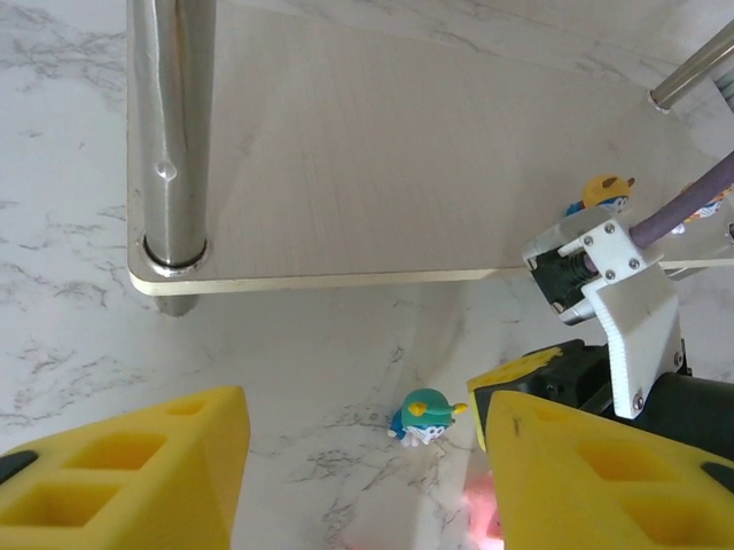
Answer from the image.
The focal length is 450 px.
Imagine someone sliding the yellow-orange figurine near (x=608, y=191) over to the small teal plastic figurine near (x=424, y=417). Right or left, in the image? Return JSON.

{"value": "left"}

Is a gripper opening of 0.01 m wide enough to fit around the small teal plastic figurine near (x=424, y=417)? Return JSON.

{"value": false}

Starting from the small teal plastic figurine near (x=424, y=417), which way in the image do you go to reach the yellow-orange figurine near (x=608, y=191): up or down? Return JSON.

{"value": "up"}

